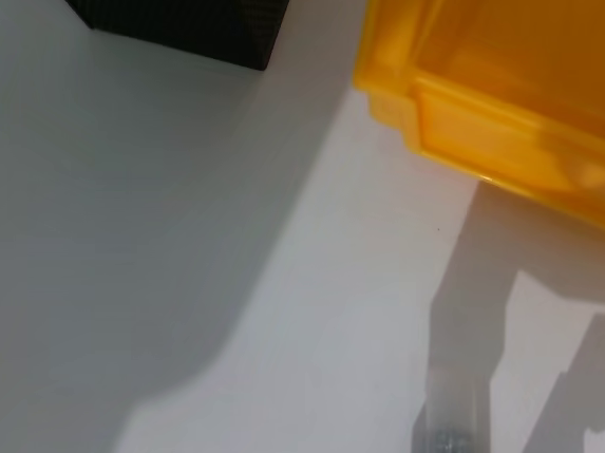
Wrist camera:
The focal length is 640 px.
**Which has the larger depth value, the knife @ (448, 449) or the spot at pixel (347, 14)?**
The spot at pixel (347, 14) is further away.

**Checking: how far is the pen holder @ (183, 12) from my camera right now?**
Around 20.2 centimetres.

**Give me the range from the camera to the spot at pixel (381, 409).**
Close to 19.6 centimetres.

**How far from the camera would you say the spot at pixel (22, 438) is?**
That's 20.8 centimetres.

**Determine whether the spot at pixel (470, 309) is located at a distance greater than 50 centimetres from the camera.**
No.

**Roughly how far is the pen holder @ (183, 12) from the knife @ (448, 449) in the actual scene?**
My estimate is 15.6 centimetres.

